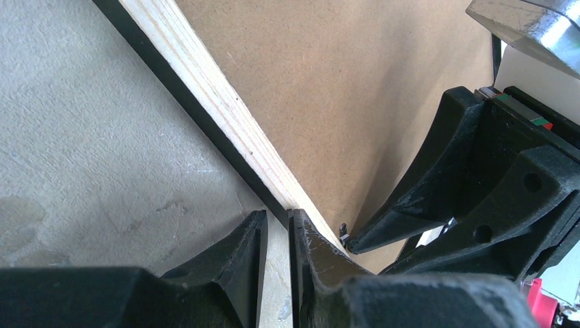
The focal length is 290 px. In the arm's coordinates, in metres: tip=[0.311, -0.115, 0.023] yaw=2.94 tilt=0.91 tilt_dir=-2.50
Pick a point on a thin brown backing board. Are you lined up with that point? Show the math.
Thin brown backing board: at (341, 68)
Spot straight below the gripper: (279, 216)
Error right in the picture: about 0.050 m
Error up in the picture: about 0.076 m
Picture right, in the arm's axes = (cos(yaw), sin(yaw)) = (cos(2.94), sin(2.94)) = (-0.980, 0.200)
Picture up, in the arm's axes = (-sin(yaw), cos(yaw)) = (-0.200, -0.980)
Move = error right * picture right + error up * picture up = 0.050 * (-0.980, 0.200) + 0.076 * (-0.200, -0.980) = (-0.064, -0.064) m
Goal = tip + move = (0.311, -0.115) + (-0.064, -0.064) = (0.247, -0.179) m
Length of the move = sqrt((-0.064)^2 + (-0.064)^2) = 0.091 m
Lined up (within 0.02 m)? 0.091 >= 0.02, so no
